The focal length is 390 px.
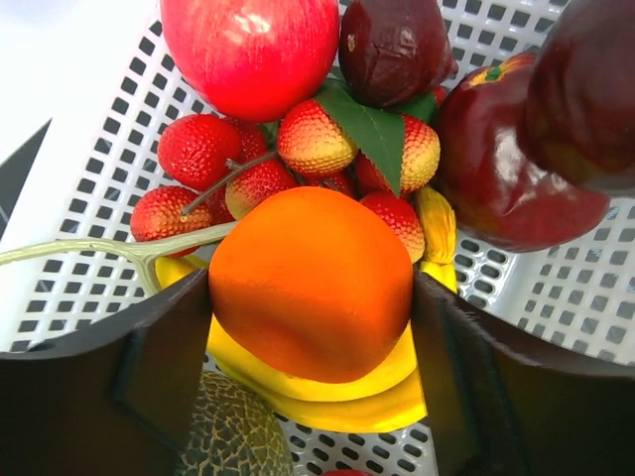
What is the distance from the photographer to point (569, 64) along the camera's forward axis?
112 mm

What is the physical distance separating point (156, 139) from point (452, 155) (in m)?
0.151

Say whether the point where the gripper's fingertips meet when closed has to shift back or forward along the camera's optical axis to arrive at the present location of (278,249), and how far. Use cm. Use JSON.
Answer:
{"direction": "back", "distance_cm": 2.9}

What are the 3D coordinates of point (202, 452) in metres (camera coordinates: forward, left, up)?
(0.123, 0.037, -0.069)

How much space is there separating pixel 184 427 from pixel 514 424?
0.252ft

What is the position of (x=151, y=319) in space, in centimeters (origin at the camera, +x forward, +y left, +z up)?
(9.1, 4.0, -1.9)

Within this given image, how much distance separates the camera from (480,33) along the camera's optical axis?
0.180 m

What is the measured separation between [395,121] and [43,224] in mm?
165

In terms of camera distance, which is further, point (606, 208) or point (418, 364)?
point (606, 208)

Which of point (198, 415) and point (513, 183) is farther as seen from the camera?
point (513, 183)

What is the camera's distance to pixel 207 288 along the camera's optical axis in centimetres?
13.0

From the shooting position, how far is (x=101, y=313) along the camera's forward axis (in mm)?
215

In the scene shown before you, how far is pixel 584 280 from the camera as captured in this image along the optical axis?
0.175m

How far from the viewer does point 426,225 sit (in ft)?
0.585

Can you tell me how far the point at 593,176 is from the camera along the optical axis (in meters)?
0.120

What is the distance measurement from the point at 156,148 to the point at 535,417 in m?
0.209

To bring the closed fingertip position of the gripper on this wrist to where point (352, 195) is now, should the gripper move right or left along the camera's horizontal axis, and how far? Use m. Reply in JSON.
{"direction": "right", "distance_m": 0.020}

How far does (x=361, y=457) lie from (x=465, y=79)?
218 millimetres

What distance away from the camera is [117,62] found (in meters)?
0.177

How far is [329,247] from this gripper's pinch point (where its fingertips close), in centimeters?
3.4

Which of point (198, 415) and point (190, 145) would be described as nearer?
point (198, 415)

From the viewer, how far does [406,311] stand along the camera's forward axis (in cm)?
12.5

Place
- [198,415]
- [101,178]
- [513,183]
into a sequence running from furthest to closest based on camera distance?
[101,178] > [513,183] > [198,415]

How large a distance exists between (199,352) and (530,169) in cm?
14.2

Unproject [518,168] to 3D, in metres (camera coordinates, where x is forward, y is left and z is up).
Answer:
(0.158, -0.081, 0.028)

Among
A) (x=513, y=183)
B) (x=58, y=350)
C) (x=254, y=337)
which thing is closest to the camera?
(x=58, y=350)

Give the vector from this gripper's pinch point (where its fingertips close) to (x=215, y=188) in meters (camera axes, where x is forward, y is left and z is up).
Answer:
(0.035, 0.046, 0.041)
